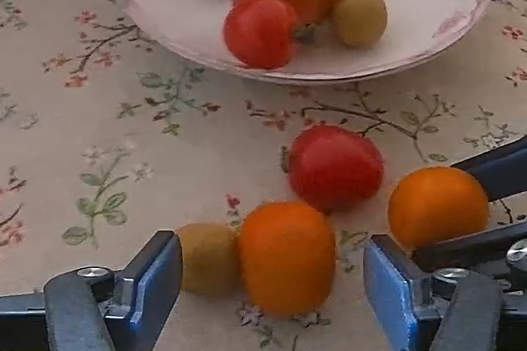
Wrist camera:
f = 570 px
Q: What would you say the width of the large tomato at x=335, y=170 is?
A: 3.4 centimetres
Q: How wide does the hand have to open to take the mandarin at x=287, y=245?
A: 2.9 centimetres
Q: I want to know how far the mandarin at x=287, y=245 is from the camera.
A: 16.8 centimetres
